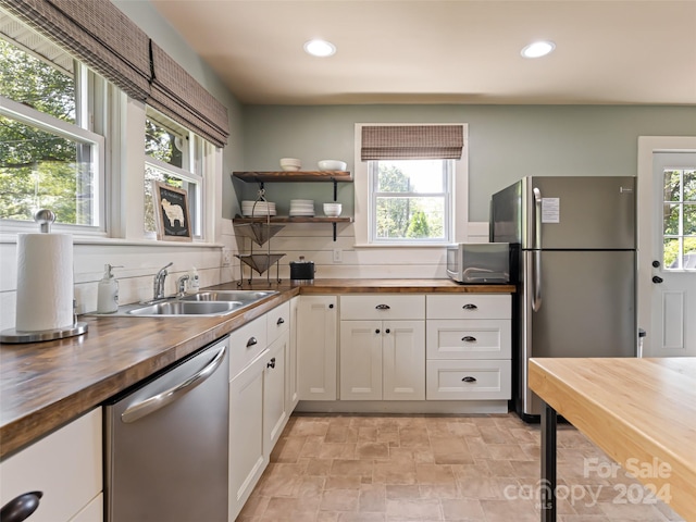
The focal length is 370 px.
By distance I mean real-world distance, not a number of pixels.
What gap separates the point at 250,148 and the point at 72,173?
5.88ft

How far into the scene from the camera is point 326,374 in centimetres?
252

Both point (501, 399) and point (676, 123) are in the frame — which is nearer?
point (501, 399)

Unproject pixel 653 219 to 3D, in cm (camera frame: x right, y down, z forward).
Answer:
(256, -35, 312)

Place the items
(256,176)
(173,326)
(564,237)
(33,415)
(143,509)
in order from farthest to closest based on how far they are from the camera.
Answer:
1. (256,176)
2. (564,237)
3. (173,326)
4. (143,509)
5. (33,415)

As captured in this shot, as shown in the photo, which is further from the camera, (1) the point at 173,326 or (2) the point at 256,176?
(2) the point at 256,176

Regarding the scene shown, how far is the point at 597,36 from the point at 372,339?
2258mm

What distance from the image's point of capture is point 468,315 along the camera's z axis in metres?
2.50

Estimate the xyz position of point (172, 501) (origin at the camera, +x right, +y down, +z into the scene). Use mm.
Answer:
(-439, 602, 926)

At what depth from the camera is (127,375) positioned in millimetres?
765

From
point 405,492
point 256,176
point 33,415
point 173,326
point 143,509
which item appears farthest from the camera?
point 256,176

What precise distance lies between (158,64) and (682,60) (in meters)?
3.17

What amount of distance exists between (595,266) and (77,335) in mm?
2697

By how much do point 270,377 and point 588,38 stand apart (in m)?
2.61

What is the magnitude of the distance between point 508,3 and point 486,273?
5.03 feet

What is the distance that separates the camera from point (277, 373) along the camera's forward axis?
6.52 feet

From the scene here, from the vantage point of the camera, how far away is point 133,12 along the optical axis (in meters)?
1.69

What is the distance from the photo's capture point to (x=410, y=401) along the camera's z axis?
8.41 ft

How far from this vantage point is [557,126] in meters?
3.12

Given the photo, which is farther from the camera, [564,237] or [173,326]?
[564,237]

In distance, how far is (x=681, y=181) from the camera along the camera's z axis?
3166 millimetres

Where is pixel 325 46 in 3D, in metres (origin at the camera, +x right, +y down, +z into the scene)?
(-0.13, -1.29, 2.22)

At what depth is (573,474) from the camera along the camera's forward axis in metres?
1.88
